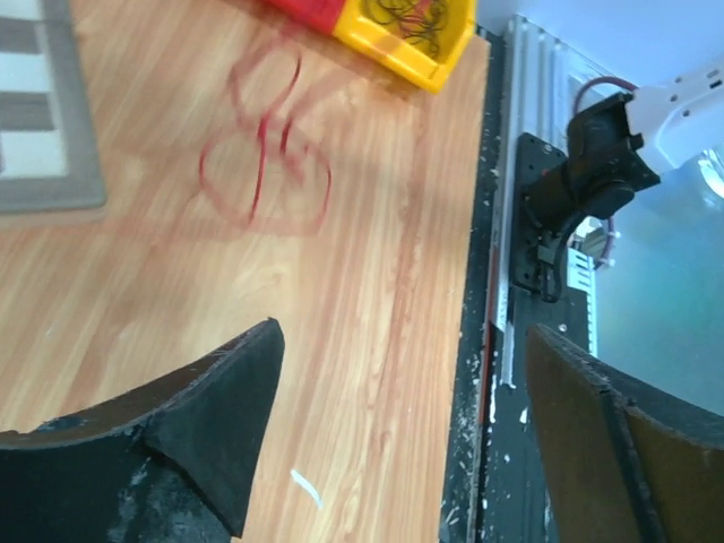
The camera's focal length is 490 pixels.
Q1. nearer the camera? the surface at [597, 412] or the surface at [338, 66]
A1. the surface at [597, 412]

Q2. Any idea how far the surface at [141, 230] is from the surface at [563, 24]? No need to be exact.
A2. 62 cm

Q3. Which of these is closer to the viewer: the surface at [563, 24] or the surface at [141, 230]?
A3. the surface at [141, 230]

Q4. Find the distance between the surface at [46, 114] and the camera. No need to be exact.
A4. 34 cm

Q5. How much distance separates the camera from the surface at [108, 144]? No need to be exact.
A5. 38 cm

